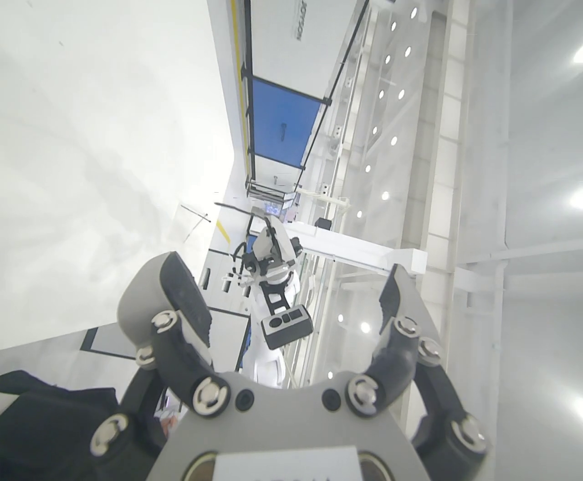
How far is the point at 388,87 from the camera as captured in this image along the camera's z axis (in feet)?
16.917

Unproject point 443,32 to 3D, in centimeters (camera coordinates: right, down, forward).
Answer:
(315.2, -452.9, 399.4)

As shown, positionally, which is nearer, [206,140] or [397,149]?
[206,140]

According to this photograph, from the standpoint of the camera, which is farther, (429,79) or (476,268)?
(429,79)

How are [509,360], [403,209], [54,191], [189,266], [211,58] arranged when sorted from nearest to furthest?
[54,191] → [211,58] → [189,266] → [509,360] → [403,209]

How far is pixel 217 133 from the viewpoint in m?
0.570

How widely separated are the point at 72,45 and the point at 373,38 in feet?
24.621

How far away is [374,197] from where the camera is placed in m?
4.911

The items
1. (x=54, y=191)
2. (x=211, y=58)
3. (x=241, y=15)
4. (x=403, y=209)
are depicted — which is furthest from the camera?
(x=403, y=209)

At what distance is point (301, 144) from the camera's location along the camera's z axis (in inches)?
113.85

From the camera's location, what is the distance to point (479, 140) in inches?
133.18

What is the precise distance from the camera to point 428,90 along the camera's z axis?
13.687 ft

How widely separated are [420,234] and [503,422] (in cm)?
296.8

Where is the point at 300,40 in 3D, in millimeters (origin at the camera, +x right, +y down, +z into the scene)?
(105, -1819, 1728)

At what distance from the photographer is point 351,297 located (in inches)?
196.31

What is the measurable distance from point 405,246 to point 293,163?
2.735 meters

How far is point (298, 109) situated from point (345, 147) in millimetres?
3682

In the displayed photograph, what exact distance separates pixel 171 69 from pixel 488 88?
527.7 cm

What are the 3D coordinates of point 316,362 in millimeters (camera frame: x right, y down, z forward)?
(747, 2848, 5414)

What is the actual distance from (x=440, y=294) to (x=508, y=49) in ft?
13.452

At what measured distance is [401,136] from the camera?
4.568 metres

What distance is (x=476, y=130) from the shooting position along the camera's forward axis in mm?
3443
